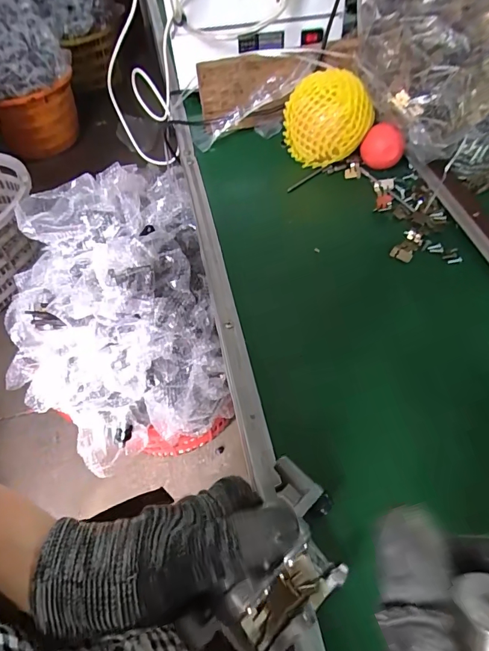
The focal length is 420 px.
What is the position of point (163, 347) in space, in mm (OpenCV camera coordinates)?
(-132, 36, 683)

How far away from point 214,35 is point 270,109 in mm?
139

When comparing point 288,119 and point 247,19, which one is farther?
point 247,19

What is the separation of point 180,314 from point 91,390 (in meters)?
0.20

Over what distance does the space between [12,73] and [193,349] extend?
1.61 meters

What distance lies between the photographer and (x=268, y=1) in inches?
21.06

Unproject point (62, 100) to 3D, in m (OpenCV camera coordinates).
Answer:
(-0.770, -0.953, 1.778)

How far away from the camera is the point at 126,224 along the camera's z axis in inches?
29.19

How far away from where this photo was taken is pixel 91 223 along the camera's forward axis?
2.402 feet

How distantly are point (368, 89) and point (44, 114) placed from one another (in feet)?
5.73

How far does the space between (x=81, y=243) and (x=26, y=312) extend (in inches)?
6.07

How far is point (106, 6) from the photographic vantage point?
7.107 feet

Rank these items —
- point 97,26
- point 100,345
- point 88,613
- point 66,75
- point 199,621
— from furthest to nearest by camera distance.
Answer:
point 97,26 → point 66,75 → point 100,345 → point 199,621 → point 88,613

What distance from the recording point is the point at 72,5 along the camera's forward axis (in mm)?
2000

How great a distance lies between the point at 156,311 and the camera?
0.69 metres

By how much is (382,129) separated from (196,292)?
411mm

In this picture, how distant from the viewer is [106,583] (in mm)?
186

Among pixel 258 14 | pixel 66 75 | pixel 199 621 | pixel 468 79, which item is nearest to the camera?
pixel 199 621

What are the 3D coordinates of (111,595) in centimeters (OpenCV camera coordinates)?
(-5.8, 11.9, 18.5)

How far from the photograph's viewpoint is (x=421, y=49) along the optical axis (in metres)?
0.45

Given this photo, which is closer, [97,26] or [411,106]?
[411,106]

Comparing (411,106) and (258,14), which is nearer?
(411,106)

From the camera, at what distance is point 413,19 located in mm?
456
